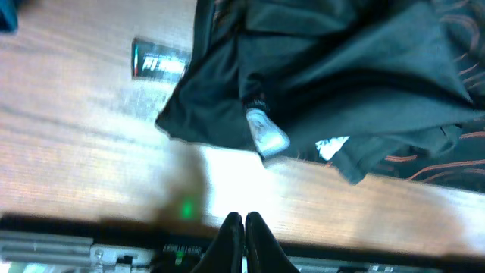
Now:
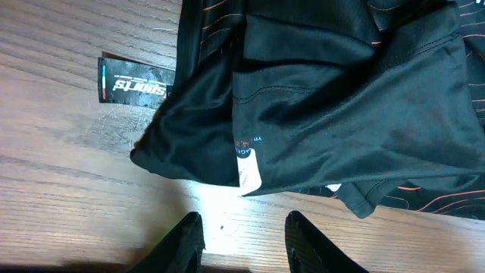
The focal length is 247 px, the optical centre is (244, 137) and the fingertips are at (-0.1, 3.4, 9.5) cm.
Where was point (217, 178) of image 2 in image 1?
[228, 142]
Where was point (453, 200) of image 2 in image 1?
[438, 171]
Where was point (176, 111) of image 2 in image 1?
[192, 84]
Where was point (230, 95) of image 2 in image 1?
[236, 70]
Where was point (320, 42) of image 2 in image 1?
[306, 19]
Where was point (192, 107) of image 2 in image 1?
[205, 81]
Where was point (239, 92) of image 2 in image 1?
[243, 56]
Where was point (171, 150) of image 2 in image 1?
[188, 116]
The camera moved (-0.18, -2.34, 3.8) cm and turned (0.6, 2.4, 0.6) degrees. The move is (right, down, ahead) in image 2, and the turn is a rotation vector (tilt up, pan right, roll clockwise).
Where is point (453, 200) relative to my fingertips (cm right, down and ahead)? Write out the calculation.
Same point in image 1: (438, 171)
Lens distortion: small
Corrected for the turn = (438, 171) rotated by (-0.6, -2.4, -0.6) degrees = (422, 171)
Shift in x = 422 - 453 = -31 px
Pixels from centre = 422 - 244 = 178 px
Depth = (focal length * move right - pixels from centre * move ahead) / shift = (247 * (-0.18) - 178 * 3.8) / (-31) = (-44.46 - 676.4) / (-31) = -720.86 / (-31) = 23.3 cm
Right of the camera ≈ 20.0 cm
Down from the camera ≈ 6.0 cm
Offset = (right, down, depth) - fingertips = (20.0, 6.0, 23.3) - (-0.1, 3.4, 9.5) = (20.1, 2.6, 13.8) cm
If I closed now, would that point be between the fingertips? no
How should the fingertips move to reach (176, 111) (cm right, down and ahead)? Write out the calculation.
Same point in image 1: (192, 84)
Lens distortion: small
Corrected for the turn = (192, 84) rotated by (-0.6, -2.4, -0.6) degrees = (181, 87)
Shift in y = 87 - 111 = -24 px
Pixels from centre = 87 - 137 = -50 px
Depth = (focal length * move down - pixels from centre * move ahead) / shift = (247 * (-2.34) - (-50) * 3.8) / (-24) = (-577.98 - (-190)) / (-24) = -387.98 / (-24) = 16.2 cm
Right of the camera = (x - centre x) * depth / focal length = (176 - 244) * 16.2 / 247 = -4.5 cm
Down from the camera = (y - centre y) * depth / focal length = (111 - 137) * 16.2 / 247 = -1.7 cm
Offset = (right, down, depth) - fingertips = (-4.5, -1.7, 16.2) - (-0.1, 3.4, 9.5) = (-4.4, -5.1, 6.7) cm
If I closed now, would that point be between the fingertips? no
